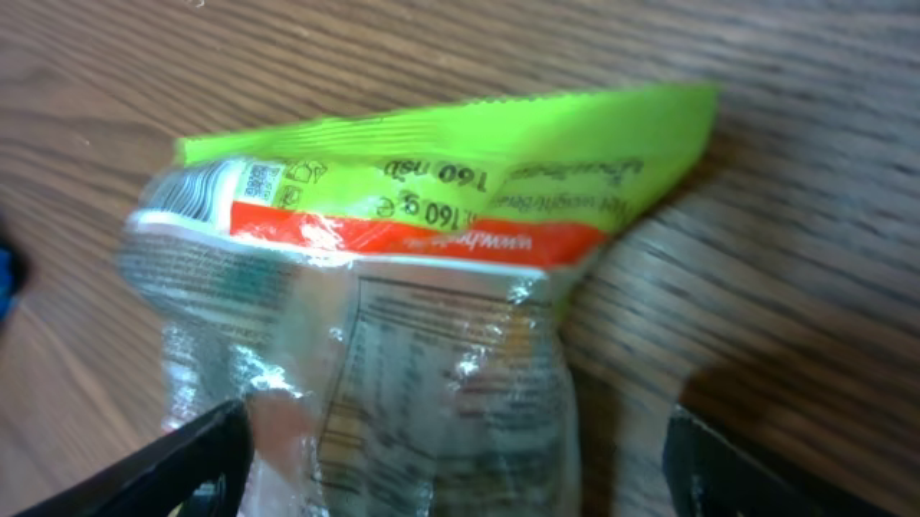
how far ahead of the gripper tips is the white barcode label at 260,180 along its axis Only counting the approach direction, the white barcode label at 260,180 is forward of the fingertip plane by 34 millimeters.
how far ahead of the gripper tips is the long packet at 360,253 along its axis Only counting the approach direction, the long packet at 360,253 is forward of the fingertip plane by 20 millimeters.
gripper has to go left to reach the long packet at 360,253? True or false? true
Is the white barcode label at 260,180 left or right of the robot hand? In the photo, the white barcode label at 260,180 is found to the left of the gripper.
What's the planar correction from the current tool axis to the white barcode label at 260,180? To line the gripper up with the white barcode label at 260,180 in its own frame, it should move 46 millimeters to the left and 42 millimeters up.
